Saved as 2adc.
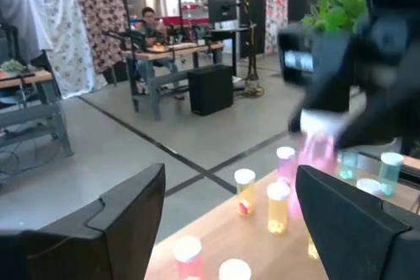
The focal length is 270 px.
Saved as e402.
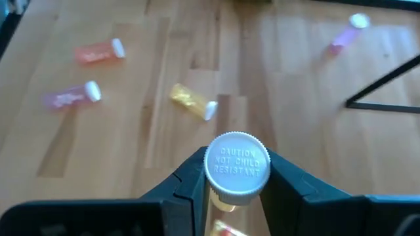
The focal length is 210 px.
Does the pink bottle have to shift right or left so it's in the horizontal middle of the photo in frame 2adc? Left
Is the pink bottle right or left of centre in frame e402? Left
